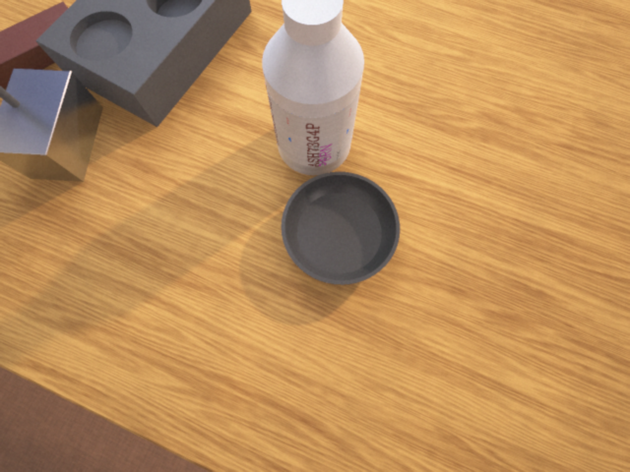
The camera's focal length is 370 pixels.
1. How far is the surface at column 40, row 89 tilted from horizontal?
0 deg.
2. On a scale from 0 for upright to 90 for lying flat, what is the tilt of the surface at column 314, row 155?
0 deg.
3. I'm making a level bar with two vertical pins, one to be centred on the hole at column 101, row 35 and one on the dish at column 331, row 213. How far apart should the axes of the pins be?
9.3 inches.
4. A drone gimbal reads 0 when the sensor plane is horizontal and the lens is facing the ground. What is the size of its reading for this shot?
17 deg.
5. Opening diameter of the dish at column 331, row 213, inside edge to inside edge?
3.1 inches.
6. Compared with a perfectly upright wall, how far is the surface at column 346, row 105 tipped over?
0 deg.
